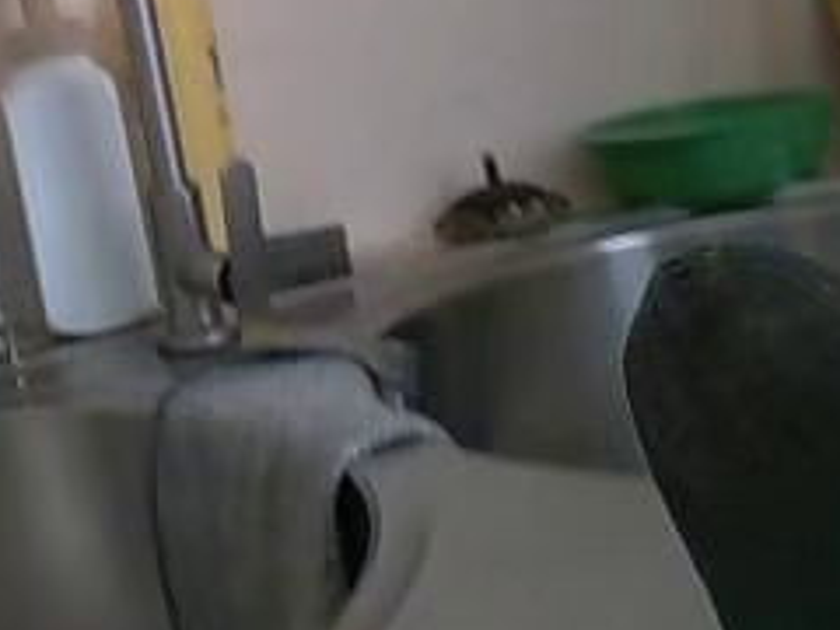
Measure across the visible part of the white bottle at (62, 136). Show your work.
Physical span ≈ 5.3 cm
Opposite edges: (13, 147), (122, 124)
Span in the image = √((122 - 13)² + (147 - 124)²) = 111 px
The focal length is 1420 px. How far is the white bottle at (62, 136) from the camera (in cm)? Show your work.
Depth = focal length × physical span / span in the image = 1420 × 5.3 / 111 = 67.8 cm
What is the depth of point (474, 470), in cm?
43.6
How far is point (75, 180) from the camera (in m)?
0.68
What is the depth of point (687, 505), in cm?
9.5
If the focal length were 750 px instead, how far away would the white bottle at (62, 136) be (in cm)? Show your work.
Depth = focal length × physical span / span in the image = 750 × 5.3 / 111 = 35.8 cm
